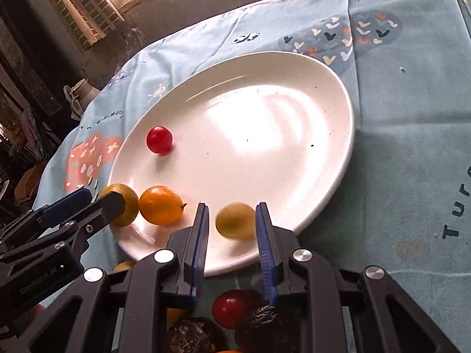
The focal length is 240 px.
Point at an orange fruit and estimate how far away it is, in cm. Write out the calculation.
Pixel: (161, 206)
Edges: (145, 190), (175, 221)
Size in pixels = sqrt((175 - 145)^2 + (221 - 190)^2) = 43 px
True size: about 3.6 cm
Depth = focal length * true size / size in pixels = 240 * 3.6 / 43 = 20.1 cm
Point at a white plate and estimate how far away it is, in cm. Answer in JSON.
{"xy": [259, 126], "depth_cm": 23.3}
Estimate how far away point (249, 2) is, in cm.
89.1
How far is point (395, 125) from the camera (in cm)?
16.3
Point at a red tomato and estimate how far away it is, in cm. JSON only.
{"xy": [233, 305], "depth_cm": 12.1}
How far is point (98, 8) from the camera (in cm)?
87.7
